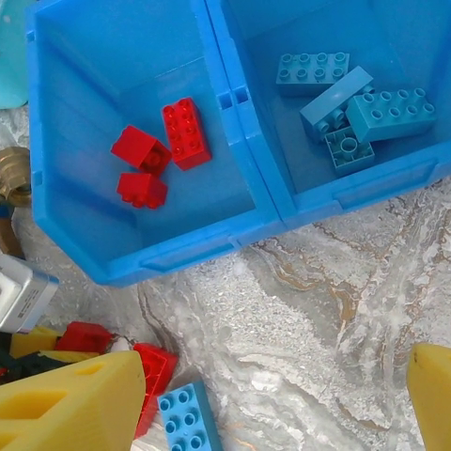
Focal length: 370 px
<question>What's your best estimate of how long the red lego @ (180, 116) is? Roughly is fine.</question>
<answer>roughly 7cm</answer>
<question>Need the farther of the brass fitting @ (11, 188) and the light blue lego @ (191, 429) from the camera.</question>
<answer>the brass fitting</answer>
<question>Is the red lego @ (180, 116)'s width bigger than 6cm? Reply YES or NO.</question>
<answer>NO</answer>
